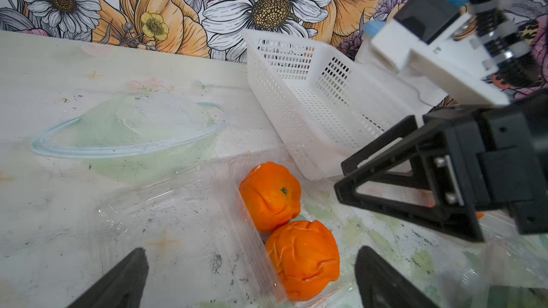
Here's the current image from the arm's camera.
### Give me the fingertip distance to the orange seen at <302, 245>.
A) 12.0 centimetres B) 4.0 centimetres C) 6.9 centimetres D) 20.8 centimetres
A

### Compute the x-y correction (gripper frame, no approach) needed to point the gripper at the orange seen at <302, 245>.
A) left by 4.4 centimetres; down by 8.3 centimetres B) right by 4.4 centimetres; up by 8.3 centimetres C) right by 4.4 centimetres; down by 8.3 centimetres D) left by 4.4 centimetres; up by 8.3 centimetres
C

